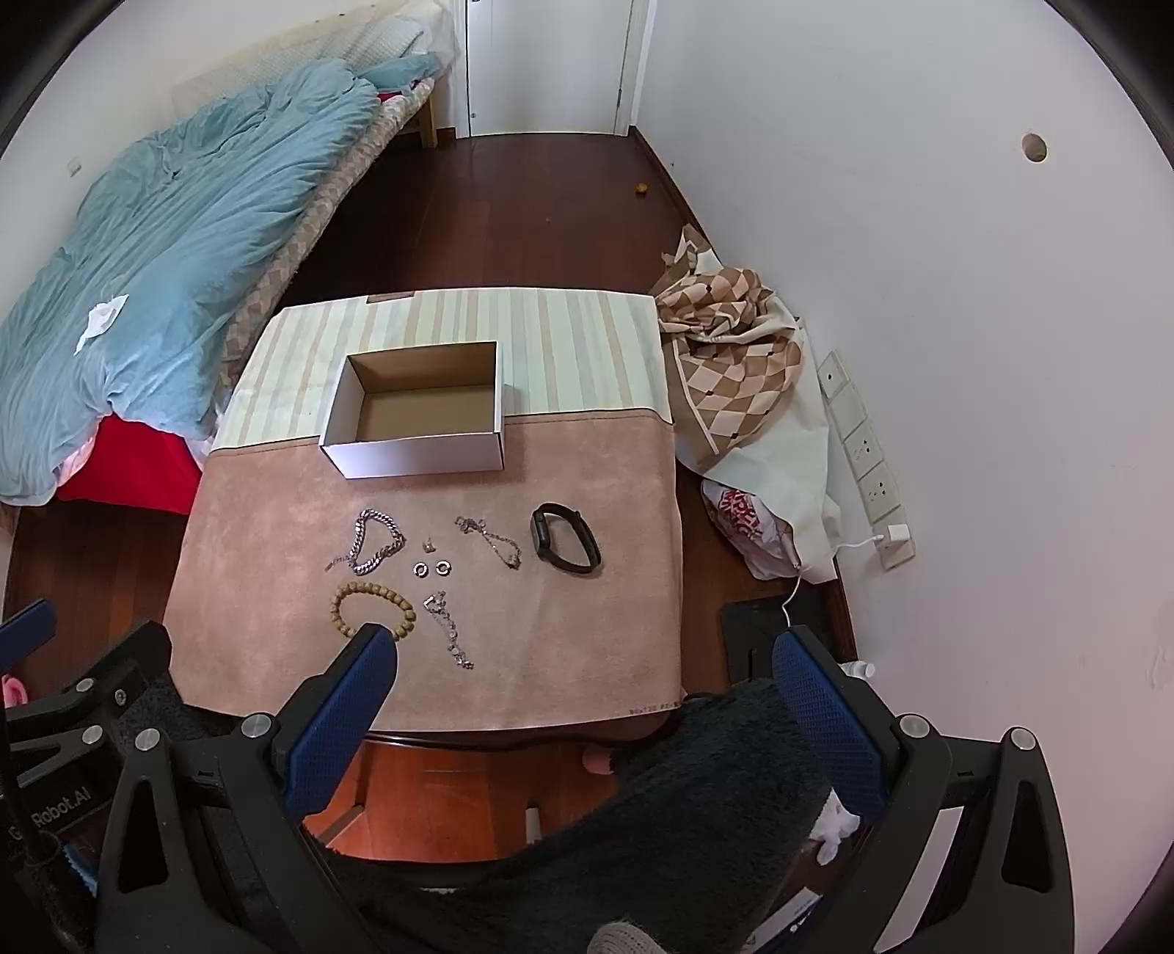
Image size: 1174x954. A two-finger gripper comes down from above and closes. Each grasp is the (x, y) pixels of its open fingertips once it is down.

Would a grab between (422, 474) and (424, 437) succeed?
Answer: Yes

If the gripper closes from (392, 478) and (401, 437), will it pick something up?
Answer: Yes

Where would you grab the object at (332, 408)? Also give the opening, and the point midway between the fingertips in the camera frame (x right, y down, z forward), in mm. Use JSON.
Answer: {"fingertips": [[416, 478], [417, 434]], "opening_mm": 49, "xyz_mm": [-161, -42, 418]}

